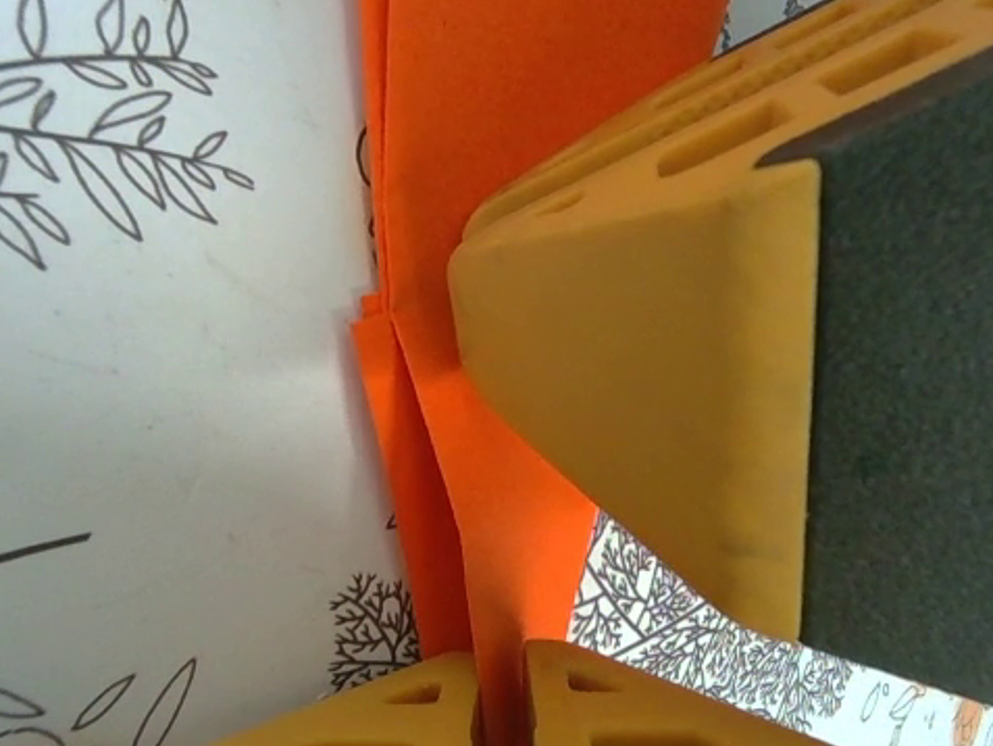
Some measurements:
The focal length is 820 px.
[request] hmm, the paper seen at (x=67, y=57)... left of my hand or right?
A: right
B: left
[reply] B
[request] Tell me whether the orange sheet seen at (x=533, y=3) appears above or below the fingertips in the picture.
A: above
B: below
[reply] A
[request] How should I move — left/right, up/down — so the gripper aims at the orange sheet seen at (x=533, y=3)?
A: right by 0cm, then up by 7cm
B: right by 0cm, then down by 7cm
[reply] A
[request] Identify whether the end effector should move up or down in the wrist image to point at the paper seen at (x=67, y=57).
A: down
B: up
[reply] B
